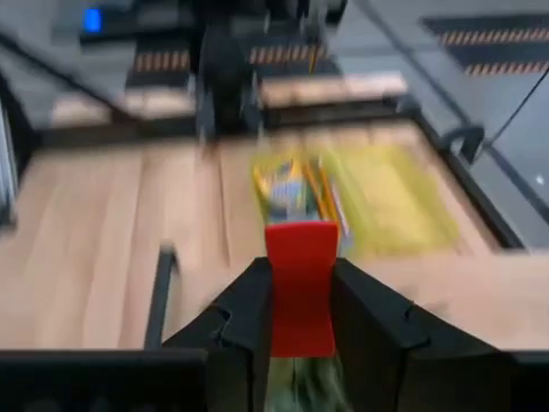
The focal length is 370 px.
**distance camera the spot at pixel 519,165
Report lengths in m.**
Estimated at 2.008 m.

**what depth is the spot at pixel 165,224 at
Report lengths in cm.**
Depth: 55.1 cm.

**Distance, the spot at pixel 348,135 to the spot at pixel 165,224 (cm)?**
They're about 37.8 cm apart.

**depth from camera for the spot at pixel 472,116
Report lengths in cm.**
Around 230.5 cm.

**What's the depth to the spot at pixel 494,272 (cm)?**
It's 34.0 cm away.

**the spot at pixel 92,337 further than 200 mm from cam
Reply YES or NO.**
YES

